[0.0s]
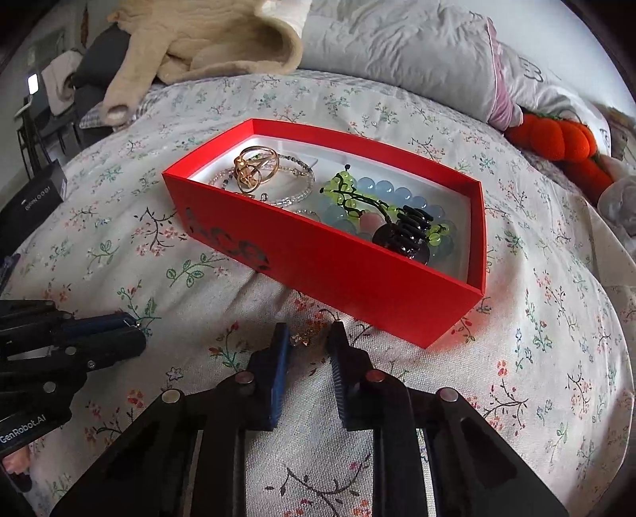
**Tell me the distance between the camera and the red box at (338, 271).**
roughly 106 millimeters

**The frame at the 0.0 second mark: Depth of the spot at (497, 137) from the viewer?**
roughly 340 millimeters

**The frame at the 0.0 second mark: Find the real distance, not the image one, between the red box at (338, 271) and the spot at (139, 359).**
roughly 120 millimeters

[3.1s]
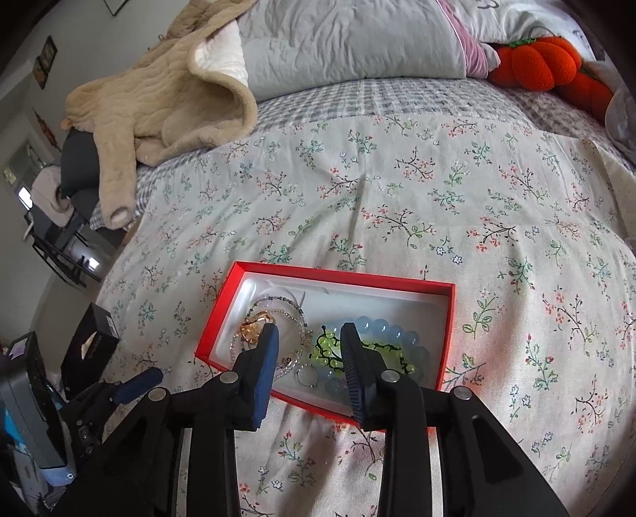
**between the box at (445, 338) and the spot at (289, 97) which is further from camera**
the spot at (289, 97)

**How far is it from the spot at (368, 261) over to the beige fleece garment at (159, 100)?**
roughly 964 millimeters

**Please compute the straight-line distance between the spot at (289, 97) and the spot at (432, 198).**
roughly 518 millimeters

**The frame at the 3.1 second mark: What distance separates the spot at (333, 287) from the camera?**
roughly 177 millimeters

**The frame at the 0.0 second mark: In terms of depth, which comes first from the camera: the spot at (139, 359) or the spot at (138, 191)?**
the spot at (139, 359)

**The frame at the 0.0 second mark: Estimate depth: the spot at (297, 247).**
roughly 110 millimeters

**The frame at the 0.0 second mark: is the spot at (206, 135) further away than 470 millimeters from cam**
no

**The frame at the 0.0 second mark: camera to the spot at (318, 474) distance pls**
roughly 76 millimeters

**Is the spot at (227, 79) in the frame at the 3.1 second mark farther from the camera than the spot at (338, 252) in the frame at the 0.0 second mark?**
yes

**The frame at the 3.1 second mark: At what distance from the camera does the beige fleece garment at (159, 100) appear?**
roughly 617 millimeters

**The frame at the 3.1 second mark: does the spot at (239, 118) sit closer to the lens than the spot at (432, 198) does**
no

